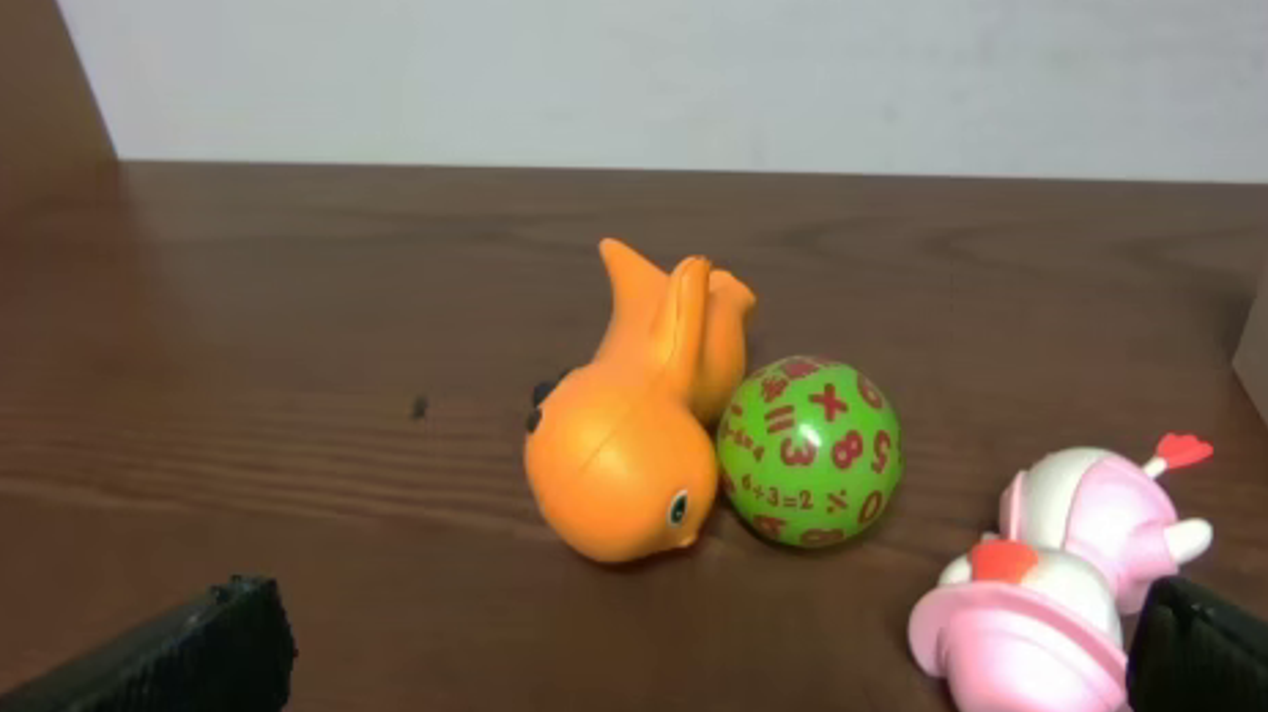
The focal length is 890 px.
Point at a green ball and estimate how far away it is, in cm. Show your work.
Position in the image: (812, 423)
Edge pixels: (809, 357), (809, 546)
Size in the image = 546 − 357 = 189 px
Real size ≈ 6.5 cm
Distance = focal length × real size / size in the image = 890 × 6.5 / 189 = 30.6 cm
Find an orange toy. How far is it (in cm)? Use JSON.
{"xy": [617, 450], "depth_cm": 29.5}
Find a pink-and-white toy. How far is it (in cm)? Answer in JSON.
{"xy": [1011, 628], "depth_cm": 24.4}
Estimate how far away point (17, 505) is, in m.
0.361
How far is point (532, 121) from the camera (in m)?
0.644
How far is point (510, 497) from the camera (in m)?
0.358
